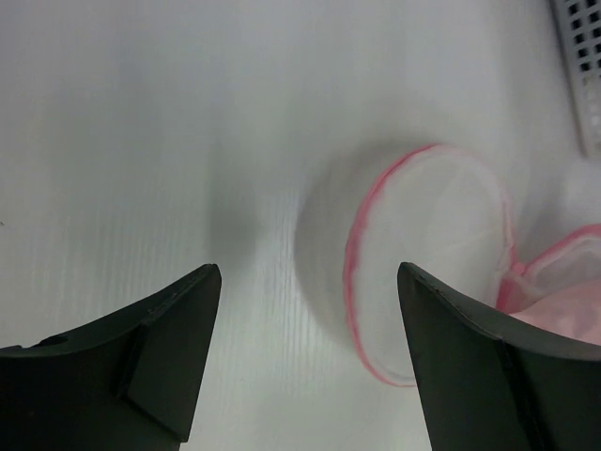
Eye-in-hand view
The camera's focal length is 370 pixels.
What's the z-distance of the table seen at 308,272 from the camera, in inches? 8.8
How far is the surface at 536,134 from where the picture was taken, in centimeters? 28.7
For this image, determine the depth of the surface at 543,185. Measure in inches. 11.6
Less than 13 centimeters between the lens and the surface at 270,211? No.
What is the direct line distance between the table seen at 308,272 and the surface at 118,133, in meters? 0.127
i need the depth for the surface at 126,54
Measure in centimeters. 17.8
